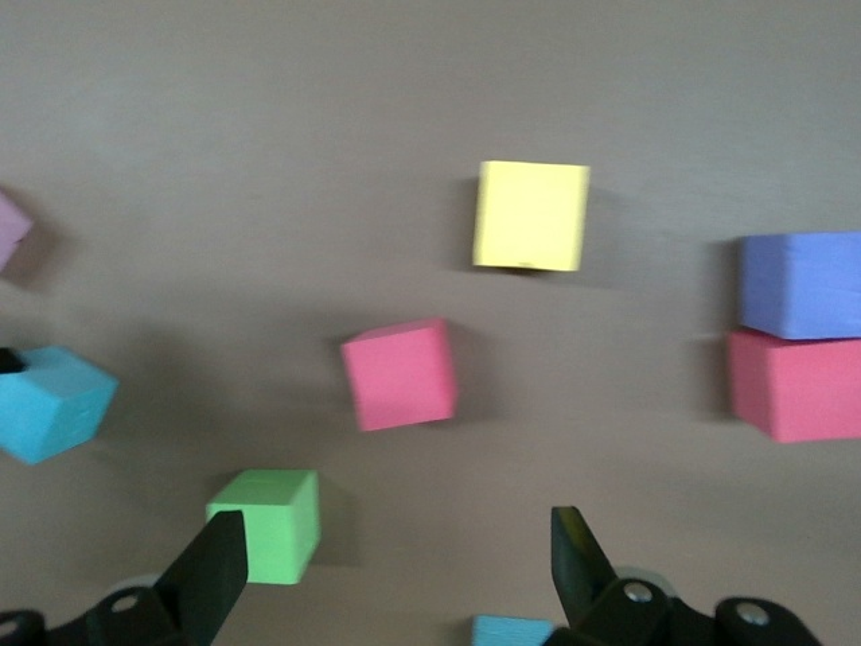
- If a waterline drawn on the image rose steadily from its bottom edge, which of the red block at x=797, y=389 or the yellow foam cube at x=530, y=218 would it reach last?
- the yellow foam cube
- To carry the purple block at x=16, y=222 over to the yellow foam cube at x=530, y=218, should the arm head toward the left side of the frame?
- no
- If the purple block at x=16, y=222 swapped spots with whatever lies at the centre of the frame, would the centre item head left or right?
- left
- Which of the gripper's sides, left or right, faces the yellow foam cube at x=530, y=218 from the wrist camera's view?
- right
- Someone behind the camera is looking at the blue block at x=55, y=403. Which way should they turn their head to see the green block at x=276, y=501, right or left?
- right
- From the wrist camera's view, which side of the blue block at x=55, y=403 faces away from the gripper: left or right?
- left
